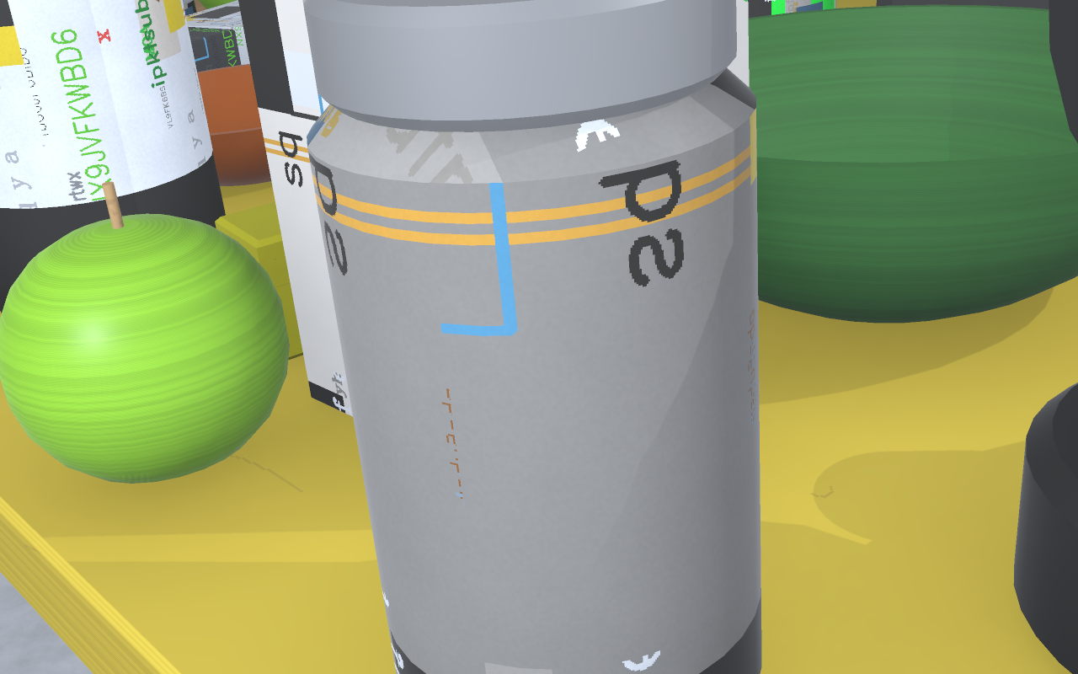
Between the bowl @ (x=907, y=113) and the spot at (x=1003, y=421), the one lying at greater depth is the bowl @ (x=907, y=113).
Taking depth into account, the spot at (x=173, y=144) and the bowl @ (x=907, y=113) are 24.0 centimeters apart.
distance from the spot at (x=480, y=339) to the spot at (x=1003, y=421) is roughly 17.3 centimeters
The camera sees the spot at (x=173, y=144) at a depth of 37.4 centimeters.
